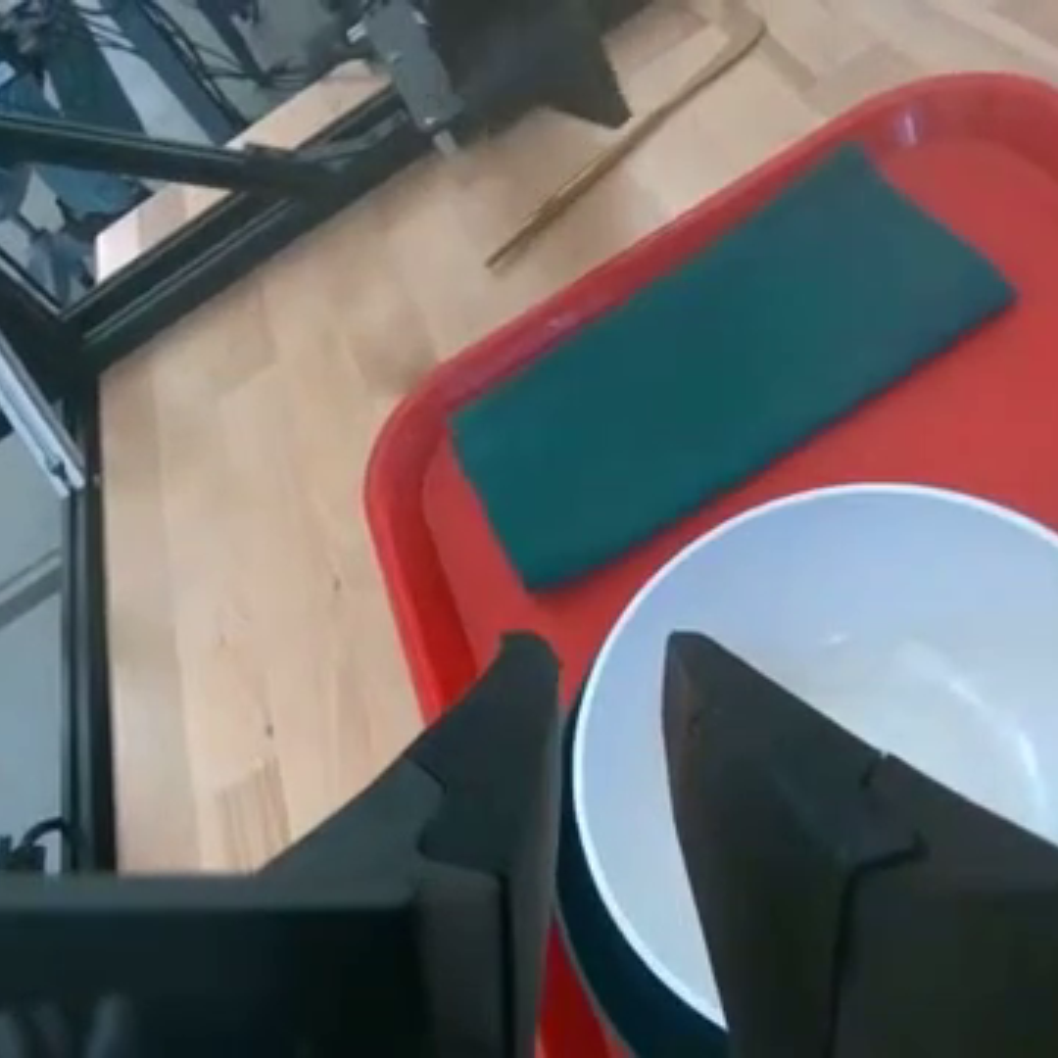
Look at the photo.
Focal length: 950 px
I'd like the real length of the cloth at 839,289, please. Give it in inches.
Probably 9.3 inches.
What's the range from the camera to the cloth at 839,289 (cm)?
41.5 centimeters from the camera.
